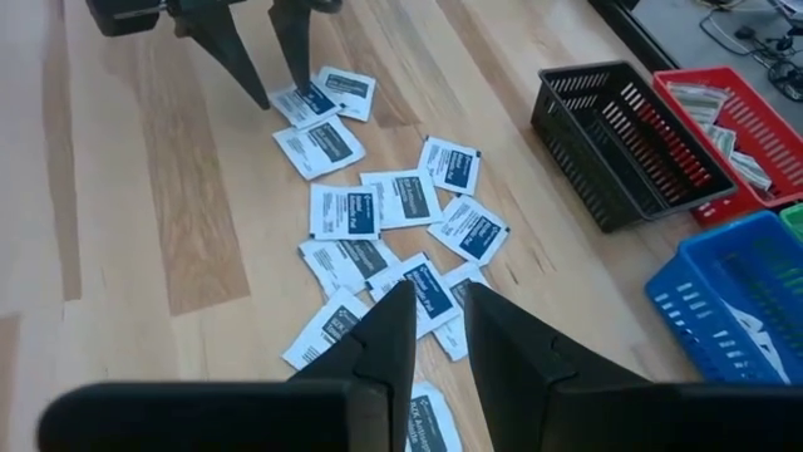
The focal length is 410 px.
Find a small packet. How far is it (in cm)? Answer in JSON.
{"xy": [344, 206], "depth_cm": 30.1}
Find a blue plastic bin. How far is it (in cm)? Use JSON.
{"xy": [734, 269], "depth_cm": 34.2}
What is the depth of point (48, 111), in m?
0.29
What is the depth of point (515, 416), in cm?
7.2
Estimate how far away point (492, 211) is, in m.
0.33
